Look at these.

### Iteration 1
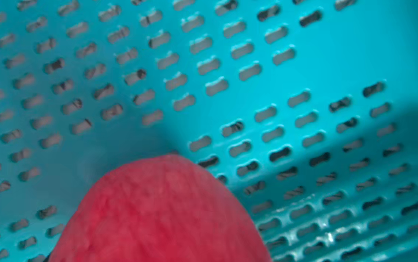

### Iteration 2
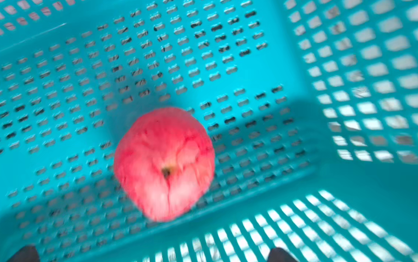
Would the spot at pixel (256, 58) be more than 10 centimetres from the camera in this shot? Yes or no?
Yes
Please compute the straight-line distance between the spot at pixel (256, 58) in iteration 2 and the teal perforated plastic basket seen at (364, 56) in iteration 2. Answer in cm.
About 7.2 centimetres
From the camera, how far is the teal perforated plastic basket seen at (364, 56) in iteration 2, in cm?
About 17.6 centimetres
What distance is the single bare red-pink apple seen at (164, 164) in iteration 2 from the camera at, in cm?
About 14.2 centimetres
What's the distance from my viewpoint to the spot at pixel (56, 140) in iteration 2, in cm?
About 18.8 centimetres
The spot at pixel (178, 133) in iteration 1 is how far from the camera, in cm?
About 10.8 centimetres
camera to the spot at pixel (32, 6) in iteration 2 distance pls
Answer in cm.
About 15.7 centimetres
